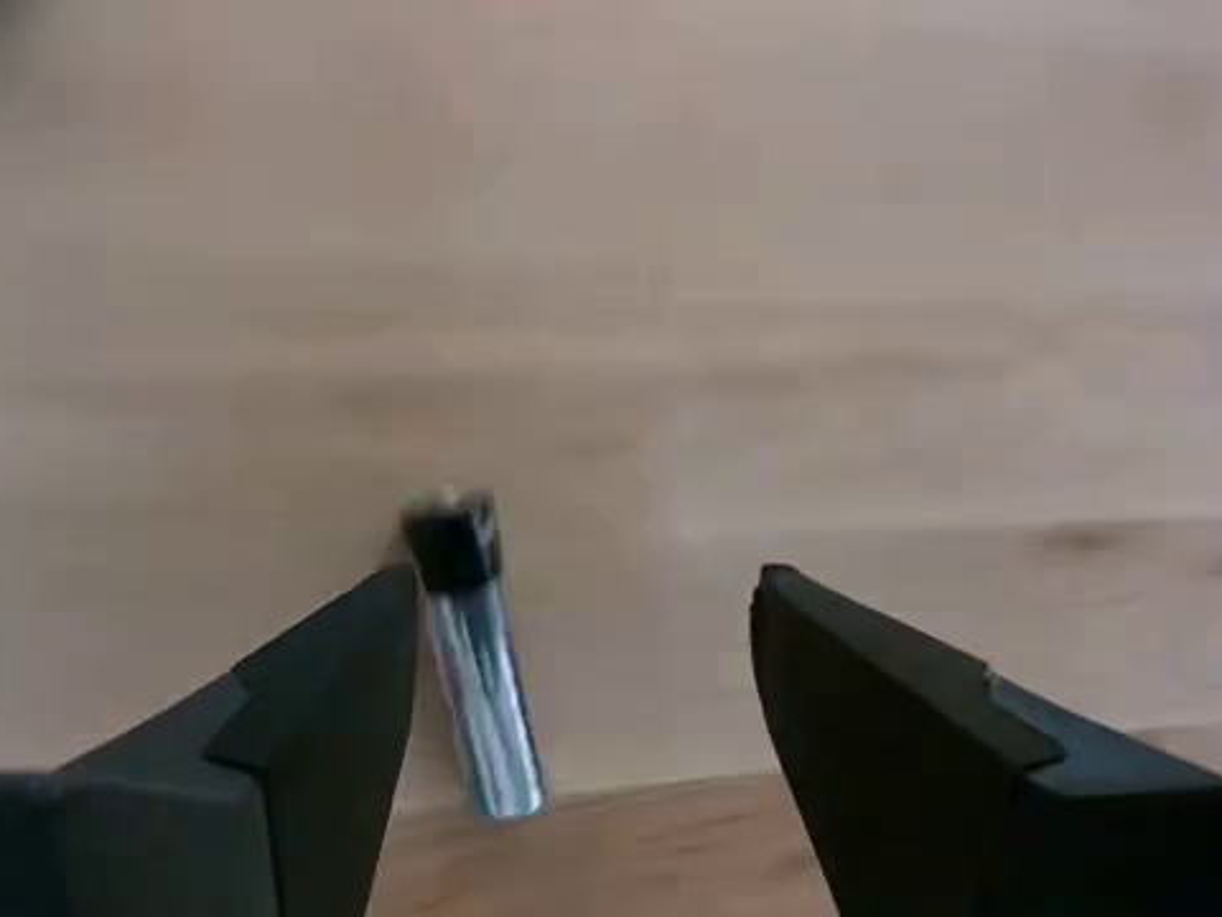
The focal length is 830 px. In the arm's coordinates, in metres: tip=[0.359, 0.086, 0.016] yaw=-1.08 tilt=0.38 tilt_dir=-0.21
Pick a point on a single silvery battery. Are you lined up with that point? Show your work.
Single silvery battery: at (474, 668)
Going straight down, the gripper lands at: (537, 569)
Offset right in the picture ≈ -0.012 m
Offset up in the picture ≈ -0.015 m
Picture right, in the arm's axes = (cos(yaw), sin(yaw)) = (cos(-1.08), sin(-1.08)) = (0.471, -0.882)
Picture up, in the arm's axes = (-sin(yaw), cos(yaw)) = (0.882, 0.471)
Move = offset right × picture right + offset up × picture up = -0.012 × (0.471, -0.882) + (-0.015) × (0.882, 0.471) = (-0.019, 0.004) m
Target = tip + move = (0.359, 0.086) + (-0.019, 0.004) = (0.340, 0.090) m
Length of the move = √((-0.019)² + 0.004²) = 0.019 m
Lined up (within 0.02 m)? 0.019 < 0.02, so yes
